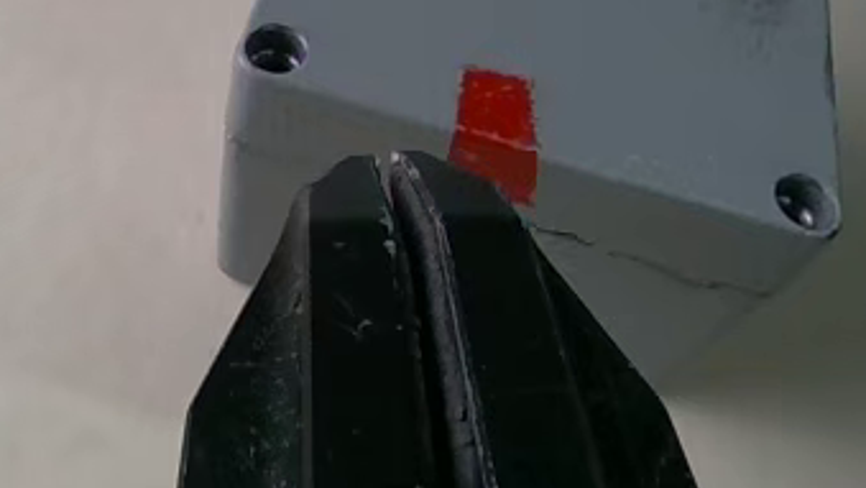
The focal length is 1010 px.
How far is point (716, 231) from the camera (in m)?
0.122
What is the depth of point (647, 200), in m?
0.121
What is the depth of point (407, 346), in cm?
6.6
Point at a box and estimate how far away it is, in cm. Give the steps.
Pixel: (547, 47)
Endpoints: (256, 2), (838, 140)
Span in the image = √((838 − 256)² + (140 − 2)²) = 598 px
True span ≈ 7.7 cm
Distance = focal length × true span / span in the image = 1010 × 7.7 / 598 = 13.0 cm
